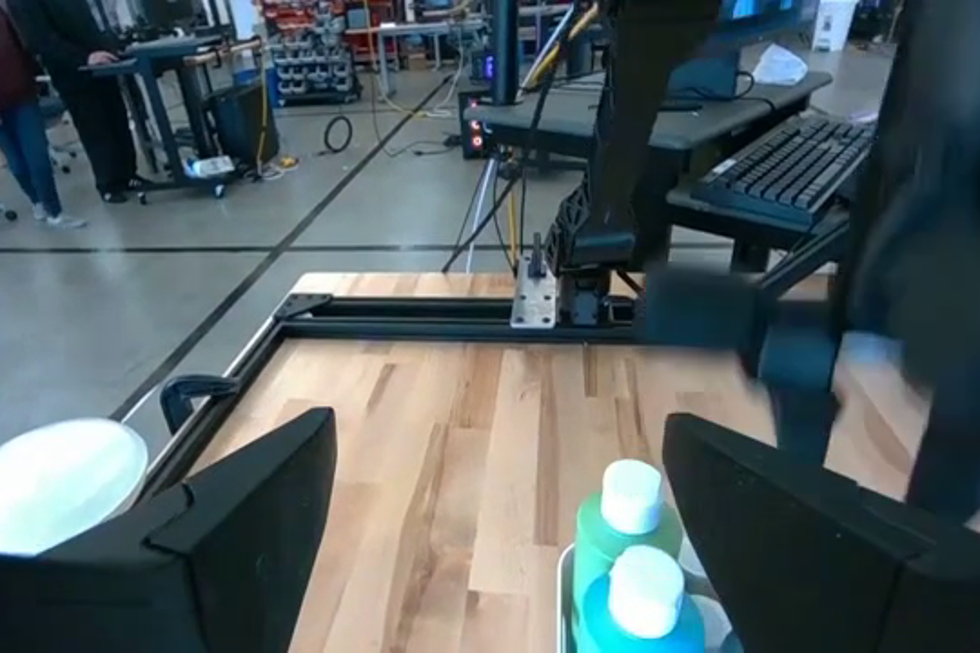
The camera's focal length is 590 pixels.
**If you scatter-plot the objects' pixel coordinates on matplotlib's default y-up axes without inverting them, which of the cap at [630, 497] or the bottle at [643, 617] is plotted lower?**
the cap

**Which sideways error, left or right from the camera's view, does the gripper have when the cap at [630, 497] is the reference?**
left

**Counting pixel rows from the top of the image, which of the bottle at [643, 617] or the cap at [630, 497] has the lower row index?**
the cap

